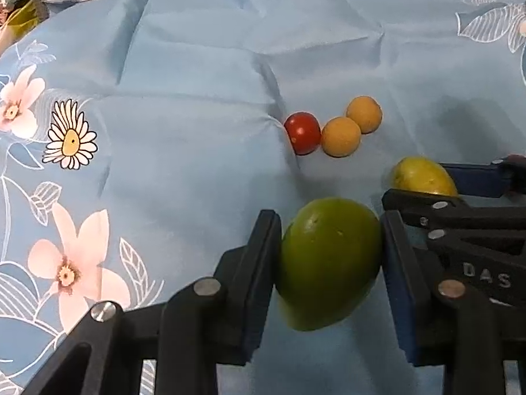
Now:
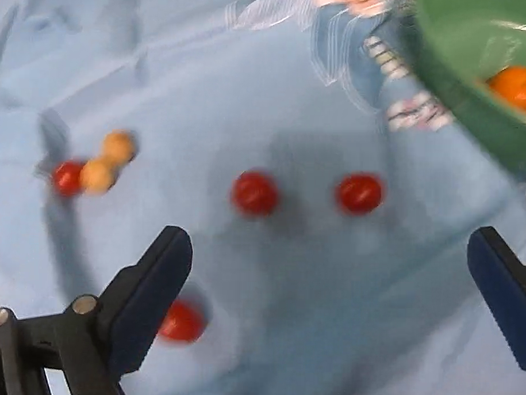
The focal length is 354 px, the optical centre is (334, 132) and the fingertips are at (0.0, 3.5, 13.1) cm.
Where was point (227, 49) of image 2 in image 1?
[451, 52]
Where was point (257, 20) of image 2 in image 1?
[478, 34]
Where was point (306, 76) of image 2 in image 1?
[520, 90]
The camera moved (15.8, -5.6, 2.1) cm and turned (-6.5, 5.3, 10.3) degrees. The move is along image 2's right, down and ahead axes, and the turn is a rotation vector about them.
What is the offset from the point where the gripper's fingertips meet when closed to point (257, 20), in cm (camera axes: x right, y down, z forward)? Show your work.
Same point in image 1: (478, 34)
Lens distortion: too large to triangulate
Depth by eye ≈ 29.8 cm
Right of the camera ≈ -6.9 cm
Down from the camera ≈ -9.9 cm
Offset = (right, down, depth) − fingertips = (-6.9, -9.9, 29.8) − (0.0, 3.5, 13.1) = (-6.9, -13.4, 16.7) cm
Between the fingers? no
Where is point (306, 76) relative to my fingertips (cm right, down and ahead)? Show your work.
Same point in image 1: (520, 90)
Lens distortion: too large to triangulate
Depth by eye ≈ 28.5 cm
Right of the camera = (x − centre x) × depth / focal length = (306 − 334) × 28.5 / 354 = -2.3 cm
Down from the camera = (y − centre y) × depth / focal length = (76 − 132) × 28.5 / 354 = -4.5 cm
Offset = (right, down, depth) − fingertips = (-2.3, -4.5, 28.5) − (0.0, 3.5, 13.1) = (-2.3, -8.0, 15.4) cm
Between the fingers? no
